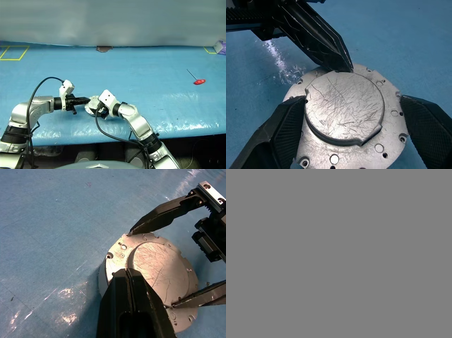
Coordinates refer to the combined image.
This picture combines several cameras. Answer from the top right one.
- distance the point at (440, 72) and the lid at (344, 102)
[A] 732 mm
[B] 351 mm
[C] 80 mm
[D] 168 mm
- [D] 168 mm
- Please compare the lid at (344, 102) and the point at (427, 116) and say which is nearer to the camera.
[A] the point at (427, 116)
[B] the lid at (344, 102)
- [A] the point at (427, 116)
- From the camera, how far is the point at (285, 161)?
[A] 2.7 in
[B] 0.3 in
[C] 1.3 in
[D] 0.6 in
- [A] 2.7 in
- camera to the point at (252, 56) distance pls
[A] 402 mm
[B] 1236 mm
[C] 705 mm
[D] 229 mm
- [D] 229 mm
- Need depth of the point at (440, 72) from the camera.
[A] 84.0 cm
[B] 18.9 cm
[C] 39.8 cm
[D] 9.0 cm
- [B] 18.9 cm
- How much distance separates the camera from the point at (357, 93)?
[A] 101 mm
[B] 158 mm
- [A] 101 mm
